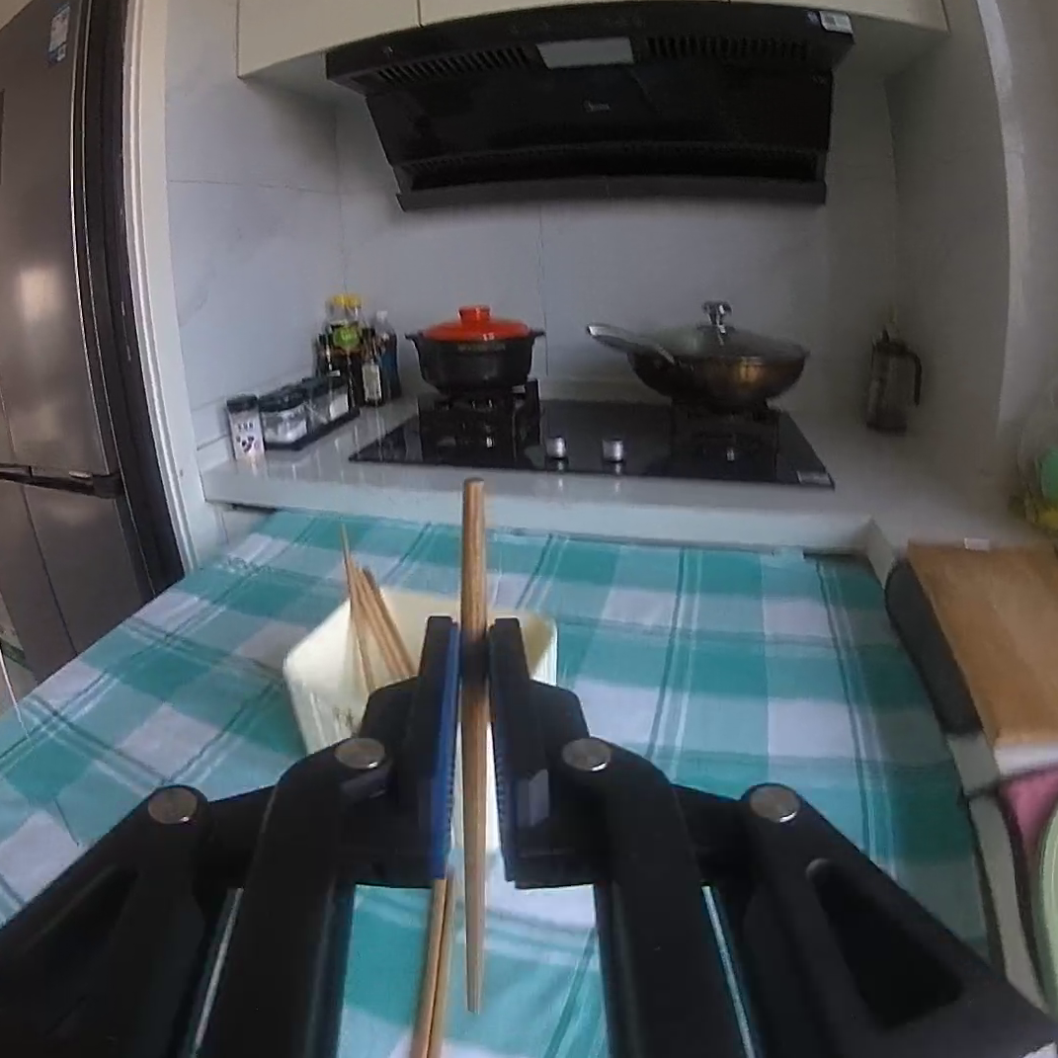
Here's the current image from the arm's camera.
How wide must the gripper open to fit around the red-lidded pot? Tell me briefly.
Answer:
205 mm or so.
When you look at this photo, can you tell me which of the two, the wok or the red-lidded pot, is positioned farther away from the camera that took it? Tell me briefly.
Answer:
It's the red-lidded pot.
